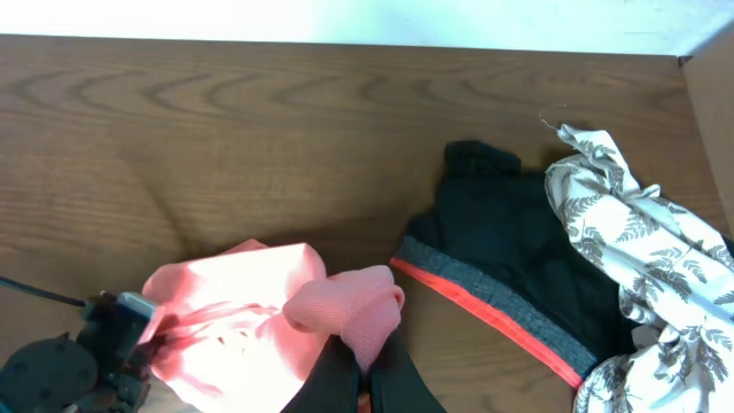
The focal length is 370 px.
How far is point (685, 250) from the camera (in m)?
0.402
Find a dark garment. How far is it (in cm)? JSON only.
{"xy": [485, 242], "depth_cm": 50.7}
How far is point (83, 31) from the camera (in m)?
0.589
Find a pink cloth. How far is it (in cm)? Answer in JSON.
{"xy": [256, 305], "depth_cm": 44.6}
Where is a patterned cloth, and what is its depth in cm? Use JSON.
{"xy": [648, 242], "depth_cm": 41.6}
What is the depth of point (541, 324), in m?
0.492
